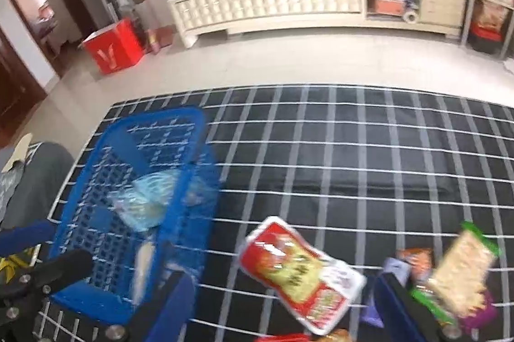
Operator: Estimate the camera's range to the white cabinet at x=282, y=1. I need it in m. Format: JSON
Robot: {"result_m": 1.251}
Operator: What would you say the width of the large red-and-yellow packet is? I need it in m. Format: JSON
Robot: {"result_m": 0.073}
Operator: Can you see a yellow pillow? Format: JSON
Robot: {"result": false}
